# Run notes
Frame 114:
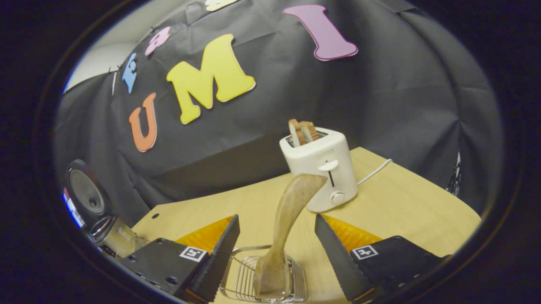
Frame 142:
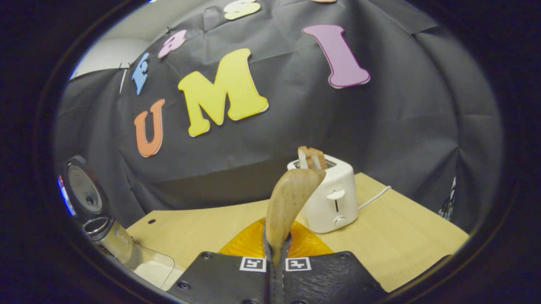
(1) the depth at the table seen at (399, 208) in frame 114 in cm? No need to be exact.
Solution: 20 centimetres
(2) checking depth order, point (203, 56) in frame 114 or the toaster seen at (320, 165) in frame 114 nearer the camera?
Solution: the toaster seen at (320, 165) in frame 114
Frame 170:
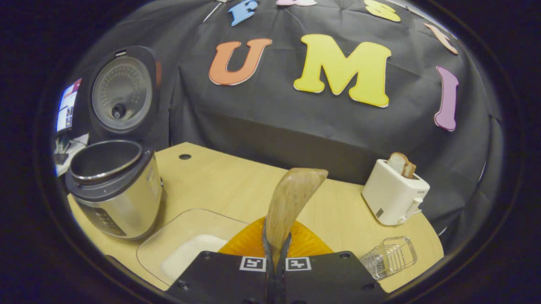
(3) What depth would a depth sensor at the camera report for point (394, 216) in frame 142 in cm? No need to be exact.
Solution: 25 centimetres
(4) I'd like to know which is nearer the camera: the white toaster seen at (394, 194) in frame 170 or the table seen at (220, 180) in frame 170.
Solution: the white toaster
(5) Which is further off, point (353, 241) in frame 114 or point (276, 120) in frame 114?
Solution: point (276, 120) in frame 114
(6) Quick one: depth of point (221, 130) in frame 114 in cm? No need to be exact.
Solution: 54 centimetres
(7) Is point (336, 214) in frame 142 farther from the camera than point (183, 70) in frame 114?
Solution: no
